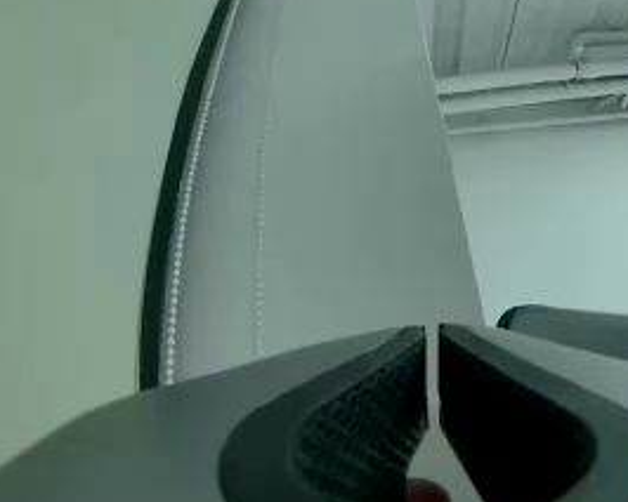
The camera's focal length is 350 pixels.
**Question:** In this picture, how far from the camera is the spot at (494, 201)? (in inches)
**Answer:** 78.1 inches

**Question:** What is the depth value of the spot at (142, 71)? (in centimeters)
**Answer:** 26.0 centimeters

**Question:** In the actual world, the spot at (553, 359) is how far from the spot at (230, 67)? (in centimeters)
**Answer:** 39.5 centimeters

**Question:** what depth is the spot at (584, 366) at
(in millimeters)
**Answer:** 67 millimeters

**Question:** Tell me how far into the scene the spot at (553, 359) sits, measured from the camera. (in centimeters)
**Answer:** 7.4 centimeters

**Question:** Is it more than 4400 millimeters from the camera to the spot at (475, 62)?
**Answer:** no

